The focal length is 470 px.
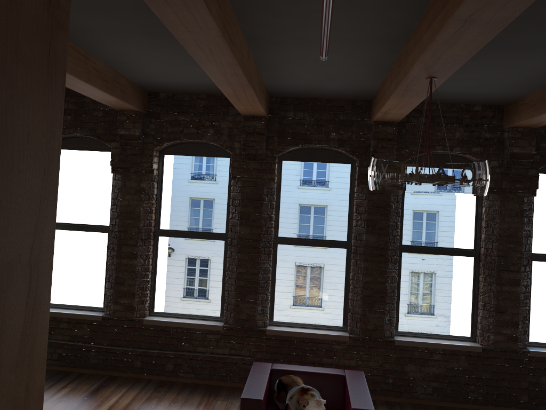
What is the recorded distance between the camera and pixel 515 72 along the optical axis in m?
3.99

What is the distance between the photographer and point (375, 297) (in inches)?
212

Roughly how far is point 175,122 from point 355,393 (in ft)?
11.5

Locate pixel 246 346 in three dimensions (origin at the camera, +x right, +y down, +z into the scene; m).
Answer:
(-0.31, 1.90, 5.49)

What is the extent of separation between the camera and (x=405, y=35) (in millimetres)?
3267

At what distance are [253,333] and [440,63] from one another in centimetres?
378

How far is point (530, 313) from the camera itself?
541 centimetres

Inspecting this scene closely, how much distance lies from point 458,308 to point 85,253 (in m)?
4.55

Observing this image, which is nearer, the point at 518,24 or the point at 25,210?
the point at 25,210

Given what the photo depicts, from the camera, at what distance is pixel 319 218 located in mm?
5669

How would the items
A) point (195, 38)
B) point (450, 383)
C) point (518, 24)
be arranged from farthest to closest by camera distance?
1. point (450, 383)
2. point (518, 24)
3. point (195, 38)

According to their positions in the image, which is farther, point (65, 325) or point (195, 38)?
point (65, 325)

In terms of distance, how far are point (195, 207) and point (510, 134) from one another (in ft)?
12.1

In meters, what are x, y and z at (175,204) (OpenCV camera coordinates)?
(-1.20, 0.27, 5.82)

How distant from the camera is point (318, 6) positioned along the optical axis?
112 inches

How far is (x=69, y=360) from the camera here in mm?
5666

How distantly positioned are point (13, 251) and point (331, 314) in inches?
199

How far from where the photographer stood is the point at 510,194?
17.4 ft

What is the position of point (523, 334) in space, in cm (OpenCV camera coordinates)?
(281, 170, 530)

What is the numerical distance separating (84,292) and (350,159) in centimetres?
365

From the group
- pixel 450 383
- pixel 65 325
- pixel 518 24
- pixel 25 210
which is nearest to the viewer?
pixel 25 210

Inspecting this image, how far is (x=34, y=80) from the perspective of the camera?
0.94 meters

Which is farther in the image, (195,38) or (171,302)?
(171,302)
